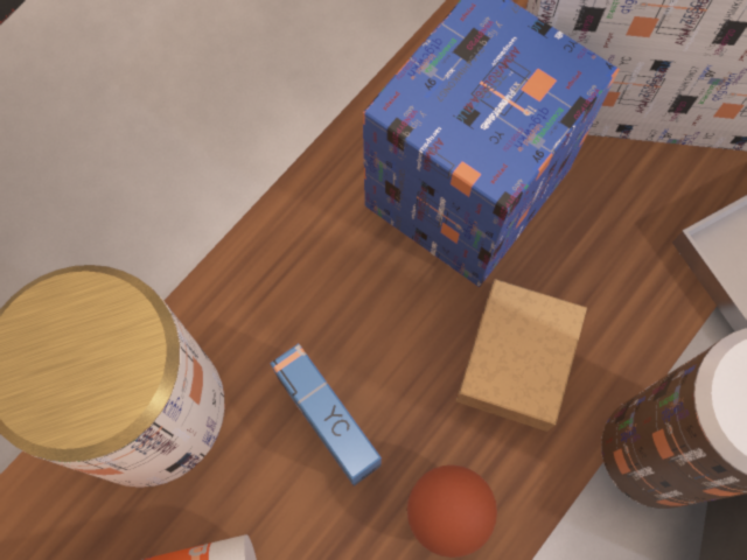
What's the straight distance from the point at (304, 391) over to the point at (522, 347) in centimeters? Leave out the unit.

10

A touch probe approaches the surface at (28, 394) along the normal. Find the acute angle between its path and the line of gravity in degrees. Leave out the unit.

0

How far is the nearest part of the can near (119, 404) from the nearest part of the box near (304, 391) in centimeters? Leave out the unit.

3

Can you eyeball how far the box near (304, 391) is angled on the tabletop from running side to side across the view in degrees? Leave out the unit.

54

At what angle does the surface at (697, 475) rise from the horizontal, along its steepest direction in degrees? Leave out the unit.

90

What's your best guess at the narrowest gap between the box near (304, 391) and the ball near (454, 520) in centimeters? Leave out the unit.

2

